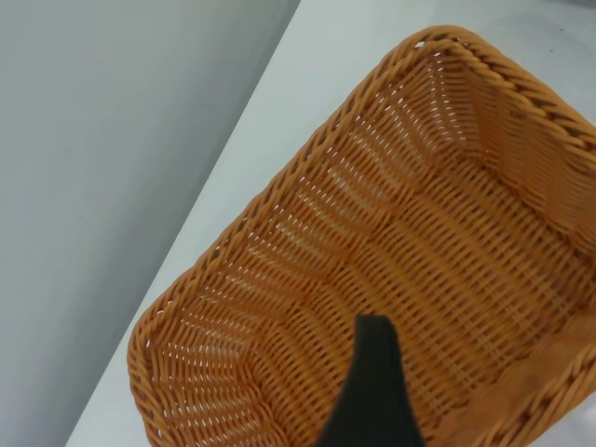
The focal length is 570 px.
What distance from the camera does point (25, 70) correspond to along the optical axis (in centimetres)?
41.8

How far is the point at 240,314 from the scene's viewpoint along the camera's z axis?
413 millimetres

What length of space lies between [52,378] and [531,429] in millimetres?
462

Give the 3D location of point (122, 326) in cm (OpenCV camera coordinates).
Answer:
(-18.7, 9.9, 59.2)

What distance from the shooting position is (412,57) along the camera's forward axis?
13.69 inches

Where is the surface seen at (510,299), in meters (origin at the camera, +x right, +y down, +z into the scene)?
(0.126, 0.042, 0.349)

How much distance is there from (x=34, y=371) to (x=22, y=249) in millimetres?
134

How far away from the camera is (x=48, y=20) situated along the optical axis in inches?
16.25

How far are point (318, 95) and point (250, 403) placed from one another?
0.243 m

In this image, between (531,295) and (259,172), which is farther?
(259,172)

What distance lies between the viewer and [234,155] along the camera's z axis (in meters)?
0.496

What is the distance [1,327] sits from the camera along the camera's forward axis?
49.3 centimetres

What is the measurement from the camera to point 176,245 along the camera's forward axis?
1.679 feet

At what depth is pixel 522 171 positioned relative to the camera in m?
0.347

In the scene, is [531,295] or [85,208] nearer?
[531,295]

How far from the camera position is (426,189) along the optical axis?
0.394m

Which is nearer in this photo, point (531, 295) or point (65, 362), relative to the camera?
point (531, 295)

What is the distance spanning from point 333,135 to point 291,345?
16.2 cm

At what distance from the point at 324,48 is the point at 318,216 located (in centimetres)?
15.8

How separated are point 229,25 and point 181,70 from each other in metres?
0.063

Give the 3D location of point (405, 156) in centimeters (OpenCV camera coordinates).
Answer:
(6.8, -4.9, 38.2)
